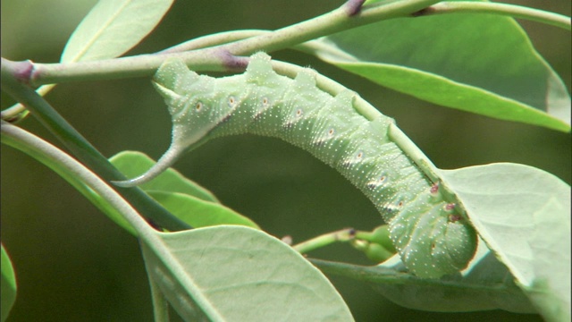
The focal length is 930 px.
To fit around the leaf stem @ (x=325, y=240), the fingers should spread 2 mm.
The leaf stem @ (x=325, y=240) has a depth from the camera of 177 mm.
